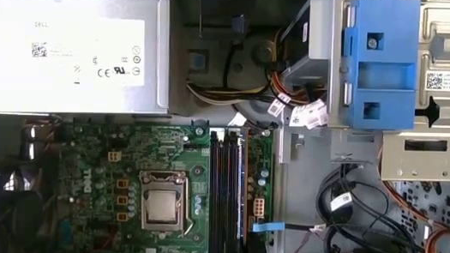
Prompt: What's the grasp width for the CPU socket? Roughly is fine.
Response: Approx. 50 millimeters.

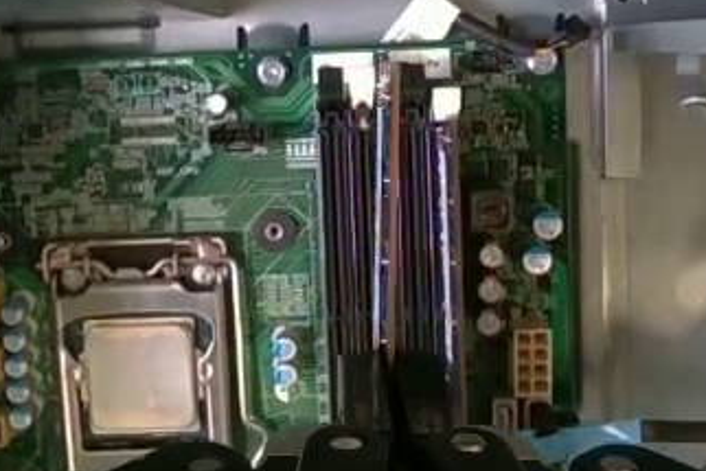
Prompt: What's the grasp width for the square metal processor socket seen at <137, 360>? Roughly is fine.
Response: Approx. 31 millimeters.

